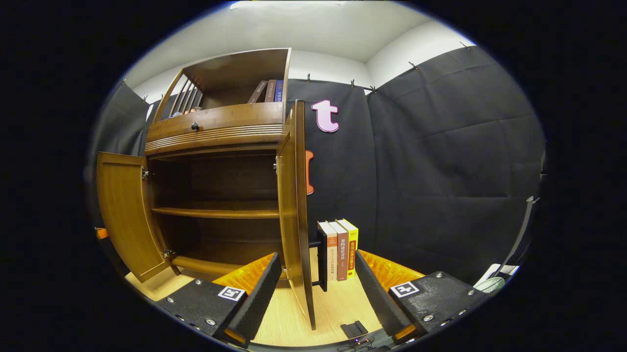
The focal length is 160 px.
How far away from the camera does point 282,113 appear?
1.491ft

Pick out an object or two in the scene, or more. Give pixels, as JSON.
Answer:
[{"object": "light wooden floor", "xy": [289, 322]}]

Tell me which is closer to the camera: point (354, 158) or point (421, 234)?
point (421, 234)

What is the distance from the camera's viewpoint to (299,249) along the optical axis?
178 mm

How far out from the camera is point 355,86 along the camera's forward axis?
3.801 ft

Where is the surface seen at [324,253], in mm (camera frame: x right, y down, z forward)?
(14, 137, 227)

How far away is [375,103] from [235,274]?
1.448 m

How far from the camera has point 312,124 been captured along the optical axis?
3.481 feet

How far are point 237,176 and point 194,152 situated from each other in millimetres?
396

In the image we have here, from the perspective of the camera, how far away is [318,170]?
106.1cm

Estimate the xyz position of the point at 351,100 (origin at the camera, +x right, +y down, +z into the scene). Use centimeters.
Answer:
(30.3, -74.5, 113.7)

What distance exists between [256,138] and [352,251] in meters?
0.587

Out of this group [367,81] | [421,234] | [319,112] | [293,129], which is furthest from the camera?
[367,81]

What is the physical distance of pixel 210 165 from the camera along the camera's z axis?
0.759 meters

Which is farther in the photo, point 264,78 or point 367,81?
point 367,81

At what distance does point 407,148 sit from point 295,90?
0.951m

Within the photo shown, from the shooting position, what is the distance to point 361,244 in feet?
3.528

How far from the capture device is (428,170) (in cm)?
72.9
